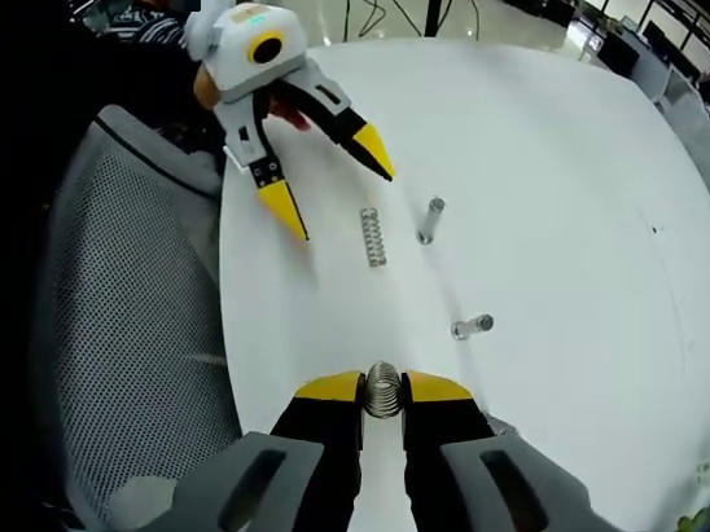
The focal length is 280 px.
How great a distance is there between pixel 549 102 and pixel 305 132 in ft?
1.336

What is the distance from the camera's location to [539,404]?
0.183m

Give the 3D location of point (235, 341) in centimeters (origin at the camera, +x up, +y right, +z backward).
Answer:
(-6.9, -11.0, -22.9)

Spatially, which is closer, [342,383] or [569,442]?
[342,383]

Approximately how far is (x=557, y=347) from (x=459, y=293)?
0.117 m

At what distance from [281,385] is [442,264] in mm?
176

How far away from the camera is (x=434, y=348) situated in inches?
8.38

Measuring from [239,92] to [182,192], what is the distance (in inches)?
5.19

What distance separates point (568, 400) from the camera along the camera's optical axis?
17.9 centimetres

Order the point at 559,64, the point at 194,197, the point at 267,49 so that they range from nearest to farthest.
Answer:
the point at 267,49 < the point at 194,197 < the point at 559,64

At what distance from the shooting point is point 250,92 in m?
0.172

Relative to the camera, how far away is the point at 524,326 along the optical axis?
211 mm

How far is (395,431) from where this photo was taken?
19.2 cm

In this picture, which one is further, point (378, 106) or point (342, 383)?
point (378, 106)

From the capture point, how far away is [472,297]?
0.739 feet

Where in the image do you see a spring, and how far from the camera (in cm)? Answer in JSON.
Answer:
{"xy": [384, 385], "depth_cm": 11.6}

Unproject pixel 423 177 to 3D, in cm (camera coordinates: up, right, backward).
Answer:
(9.3, 7.1, -27.2)

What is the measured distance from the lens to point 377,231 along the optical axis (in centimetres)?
25.2
